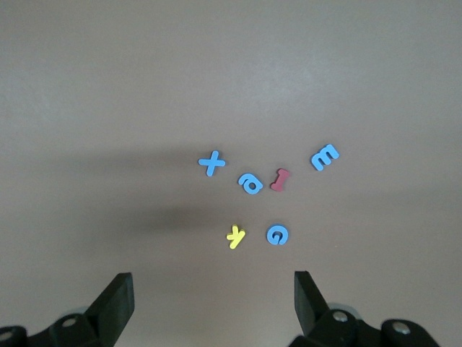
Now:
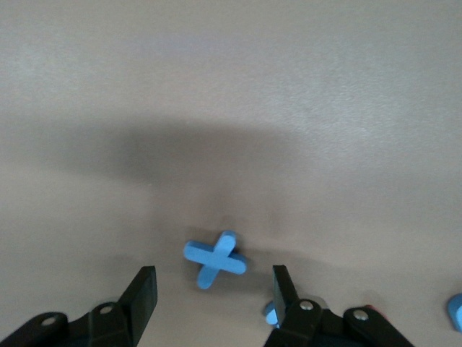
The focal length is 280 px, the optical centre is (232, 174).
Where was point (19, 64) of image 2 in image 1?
[114, 101]
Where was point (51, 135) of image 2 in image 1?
[133, 127]
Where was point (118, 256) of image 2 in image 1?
[171, 173]
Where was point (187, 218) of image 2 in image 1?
[196, 149]
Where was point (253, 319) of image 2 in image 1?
[234, 186]
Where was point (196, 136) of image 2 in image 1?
[193, 114]
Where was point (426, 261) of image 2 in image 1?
[296, 143]
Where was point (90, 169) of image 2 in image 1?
[152, 138]
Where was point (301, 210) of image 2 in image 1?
[241, 134]
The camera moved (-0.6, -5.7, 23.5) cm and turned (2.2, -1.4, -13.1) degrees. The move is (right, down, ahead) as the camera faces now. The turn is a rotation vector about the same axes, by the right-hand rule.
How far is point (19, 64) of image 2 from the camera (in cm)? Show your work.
In image 1: (114, 101)
Lens distortion: small
With the camera's turn undone = (114, 101) rotated by (-2.2, 1.4, 13.1) degrees = (141, 89)
Parallax in x = 141 - 19 = 122 px
Pixels from centre = 141 - 232 = -91 px
Depth = (focal length × move right - pixels from centre × move ahead) / parallax = (280 × (-0.6) - (-91) × 23.5) / 122 = (-168 - (-2138.5)) / 122 = 1970.5 / 122 = 16.2 cm
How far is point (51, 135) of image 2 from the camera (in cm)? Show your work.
In image 1: (133, 127)
Lens distortion: small
With the camera's turn undone = (133, 127) rotated by (-2.2, 1.4, 13.1) degrees = (153, 118)
Parallax in x = 153 - 51 = 102 px
Pixels from centre = 153 - 232 = -79 px
Depth = (focal length × move right - pixels from centre × move ahead) / parallax = (280 × (-0.6) - (-79) × 23.5) / 102 = (-168 - (-1856.5)) / 102 = 1688.5 / 102 = 16.6 cm
